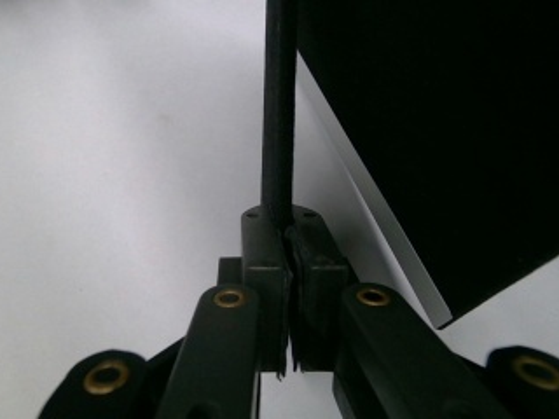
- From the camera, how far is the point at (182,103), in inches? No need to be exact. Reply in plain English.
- The camera is separated from the point at (182,103) by 8 inches.
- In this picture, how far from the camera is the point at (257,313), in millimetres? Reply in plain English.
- The camera sees the point at (257,313) at a depth of 70 millimetres.
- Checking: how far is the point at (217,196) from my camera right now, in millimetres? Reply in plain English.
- The point at (217,196) sits 185 millimetres from the camera.
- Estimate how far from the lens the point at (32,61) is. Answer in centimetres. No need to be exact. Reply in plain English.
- The point at (32,61) sits 23 centimetres from the camera.
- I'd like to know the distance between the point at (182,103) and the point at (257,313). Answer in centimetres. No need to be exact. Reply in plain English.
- The estimated distance from the point at (257,313) to the point at (182,103) is 16 centimetres.
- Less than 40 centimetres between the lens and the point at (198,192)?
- Yes.
